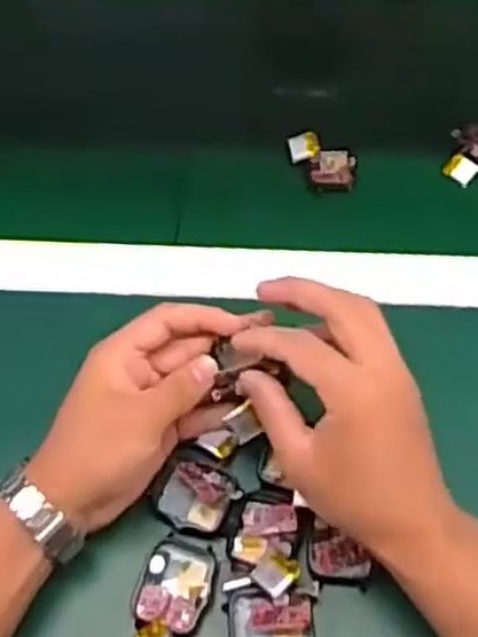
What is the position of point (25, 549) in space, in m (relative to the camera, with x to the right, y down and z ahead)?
(-0.105, 0.111, 0.425)

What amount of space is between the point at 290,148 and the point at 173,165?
0.090 m

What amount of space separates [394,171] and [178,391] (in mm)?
261

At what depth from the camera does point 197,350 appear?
1.522 feet

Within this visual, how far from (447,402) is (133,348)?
1.061ft

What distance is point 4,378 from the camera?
578 mm

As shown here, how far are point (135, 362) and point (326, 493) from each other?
122 mm

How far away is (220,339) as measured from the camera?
17.92 inches

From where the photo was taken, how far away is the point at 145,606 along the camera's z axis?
0.453m

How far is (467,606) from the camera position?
1.291 ft

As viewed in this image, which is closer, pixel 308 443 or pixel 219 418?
pixel 308 443

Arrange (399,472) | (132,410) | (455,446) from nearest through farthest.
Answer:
(399,472), (132,410), (455,446)

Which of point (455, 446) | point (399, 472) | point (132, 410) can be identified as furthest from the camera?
point (455, 446)

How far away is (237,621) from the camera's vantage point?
45.0 cm

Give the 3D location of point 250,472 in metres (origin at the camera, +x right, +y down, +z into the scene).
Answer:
(0.007, 0.086, 0.488)

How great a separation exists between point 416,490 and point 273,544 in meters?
0.099

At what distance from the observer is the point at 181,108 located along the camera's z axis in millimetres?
603

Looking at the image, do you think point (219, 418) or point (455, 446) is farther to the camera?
point (455, 446)

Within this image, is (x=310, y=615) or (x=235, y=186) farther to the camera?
(x=235, y=186)

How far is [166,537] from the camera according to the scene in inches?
18.50

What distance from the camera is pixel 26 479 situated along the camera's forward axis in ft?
1.438

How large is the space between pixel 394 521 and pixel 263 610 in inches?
3.66

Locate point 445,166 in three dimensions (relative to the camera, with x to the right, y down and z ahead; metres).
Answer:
(0.155, -0.114, 0.599)
